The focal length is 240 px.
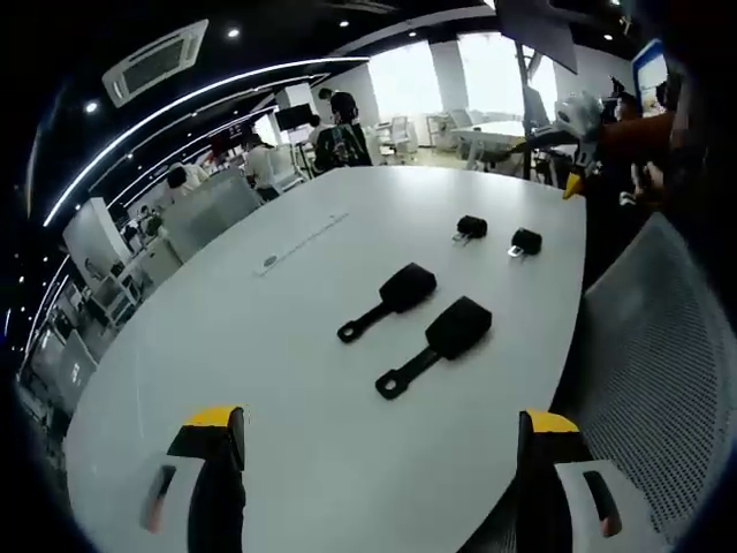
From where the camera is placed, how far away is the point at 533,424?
0.077 m

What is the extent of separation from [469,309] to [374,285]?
6.26 inches

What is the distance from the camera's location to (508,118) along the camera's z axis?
248.3 cm

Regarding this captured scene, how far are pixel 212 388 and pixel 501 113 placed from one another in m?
4.258

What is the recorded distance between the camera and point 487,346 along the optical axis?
0.263 meters

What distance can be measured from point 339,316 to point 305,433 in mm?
170

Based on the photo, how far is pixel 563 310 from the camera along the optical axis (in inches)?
10.45

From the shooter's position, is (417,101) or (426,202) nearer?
(426,202)

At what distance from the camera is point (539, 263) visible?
1.102 feet

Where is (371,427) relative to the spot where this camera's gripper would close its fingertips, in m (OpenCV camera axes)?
(-0.012, 0.079, 0.109)

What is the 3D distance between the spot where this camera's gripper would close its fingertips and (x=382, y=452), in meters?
0.131

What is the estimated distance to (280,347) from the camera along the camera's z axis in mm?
324

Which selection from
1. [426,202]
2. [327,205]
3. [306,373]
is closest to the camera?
[306,373]

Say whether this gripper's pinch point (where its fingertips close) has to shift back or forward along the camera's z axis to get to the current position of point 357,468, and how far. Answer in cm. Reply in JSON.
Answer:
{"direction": "forward", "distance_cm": 8.0}

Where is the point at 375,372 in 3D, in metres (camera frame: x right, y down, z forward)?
(-0.005, 0.090, 0.270)

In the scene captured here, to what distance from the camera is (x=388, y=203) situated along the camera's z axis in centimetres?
57.9

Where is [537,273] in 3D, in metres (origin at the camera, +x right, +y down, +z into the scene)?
(0.243, -0.031, 0.321)

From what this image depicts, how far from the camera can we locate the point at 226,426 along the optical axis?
0.073m

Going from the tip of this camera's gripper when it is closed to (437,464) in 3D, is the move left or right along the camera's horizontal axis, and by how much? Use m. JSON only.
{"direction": "right", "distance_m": 0.050}

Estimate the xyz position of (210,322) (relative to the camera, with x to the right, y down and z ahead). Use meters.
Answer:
(-0.339, 0.056, 0.401)

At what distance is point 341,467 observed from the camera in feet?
0.649

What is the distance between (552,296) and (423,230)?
0.877 feet

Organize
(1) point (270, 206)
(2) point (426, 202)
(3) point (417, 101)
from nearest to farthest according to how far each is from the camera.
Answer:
(2) point (426, 202) → (1) point (270, 206) → (3) point (417, 101)

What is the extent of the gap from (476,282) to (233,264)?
1.829ft

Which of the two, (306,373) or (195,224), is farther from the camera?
(195,224)

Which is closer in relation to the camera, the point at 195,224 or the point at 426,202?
the point at 426,202

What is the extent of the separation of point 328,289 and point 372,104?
4.665 m
